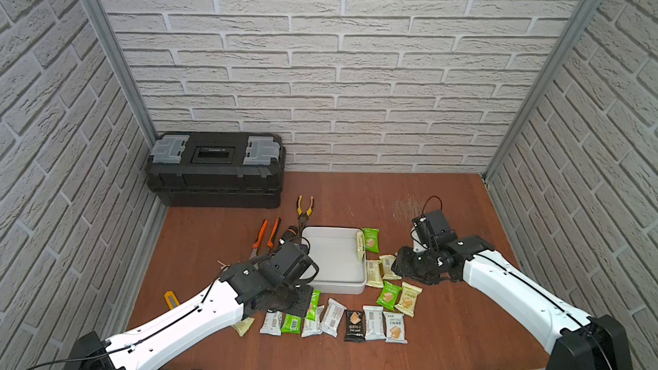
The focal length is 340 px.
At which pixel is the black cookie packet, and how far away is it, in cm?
(355, 320), 87.3 cm
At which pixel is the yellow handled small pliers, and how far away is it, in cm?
(302, 220), 109.4 cm
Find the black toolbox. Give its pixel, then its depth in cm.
(226, 170), 100.3 cm
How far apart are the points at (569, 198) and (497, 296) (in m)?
0.53
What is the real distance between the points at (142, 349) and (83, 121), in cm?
62.9
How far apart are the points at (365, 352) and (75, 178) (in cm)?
80.7
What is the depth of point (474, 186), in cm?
121.0
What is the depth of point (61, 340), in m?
0.74
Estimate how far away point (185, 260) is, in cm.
101.5
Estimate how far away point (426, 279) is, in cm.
73.6
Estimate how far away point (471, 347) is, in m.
0.86
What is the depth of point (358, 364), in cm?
82.7
